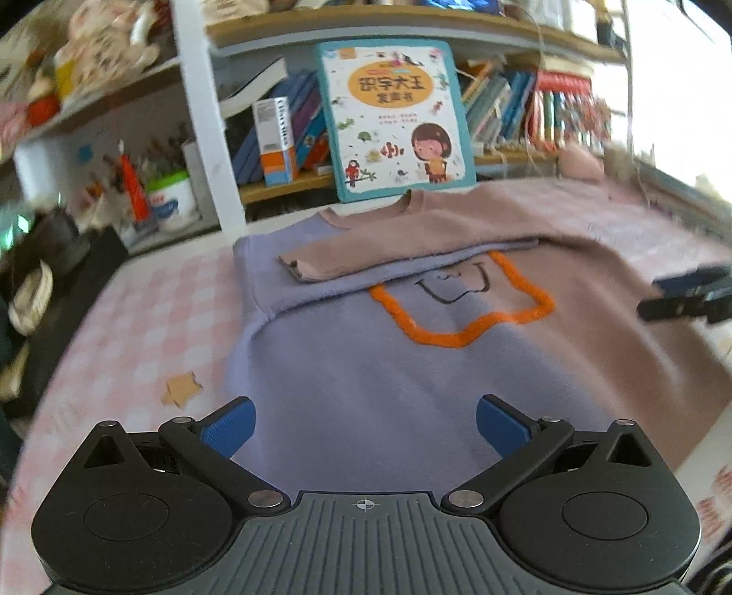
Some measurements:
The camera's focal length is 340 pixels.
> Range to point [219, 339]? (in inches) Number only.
10.7
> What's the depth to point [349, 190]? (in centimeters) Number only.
50.5
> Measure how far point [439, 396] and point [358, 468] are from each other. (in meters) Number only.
0.064
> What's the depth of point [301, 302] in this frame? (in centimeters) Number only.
27.8
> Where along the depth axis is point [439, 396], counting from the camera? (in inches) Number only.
7.6
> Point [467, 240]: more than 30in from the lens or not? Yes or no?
No
